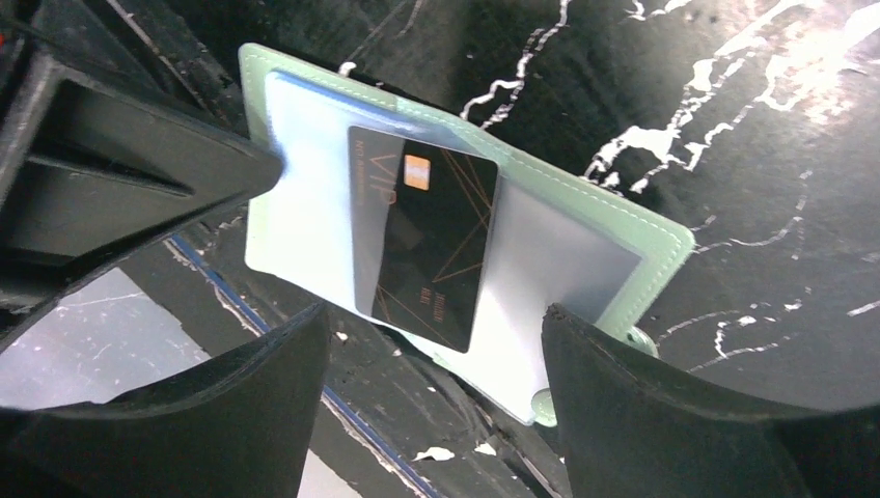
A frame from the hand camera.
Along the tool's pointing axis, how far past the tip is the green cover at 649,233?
0.008 m
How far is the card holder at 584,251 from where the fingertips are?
0.052 m
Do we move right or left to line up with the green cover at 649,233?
right
